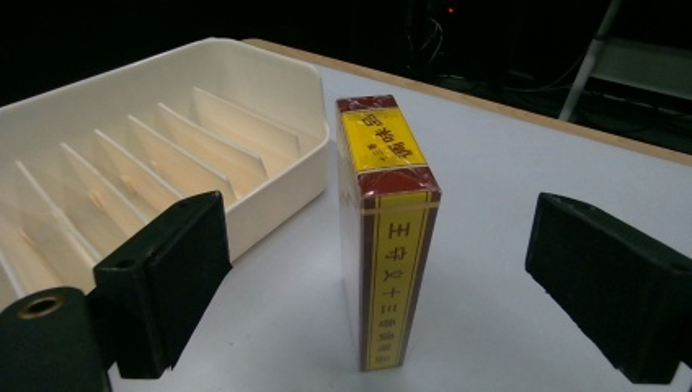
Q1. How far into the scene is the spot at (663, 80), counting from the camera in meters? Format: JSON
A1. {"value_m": 1.211}

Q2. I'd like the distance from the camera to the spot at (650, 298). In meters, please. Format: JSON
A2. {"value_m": 0.063}

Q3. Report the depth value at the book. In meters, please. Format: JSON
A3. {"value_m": 0.114}

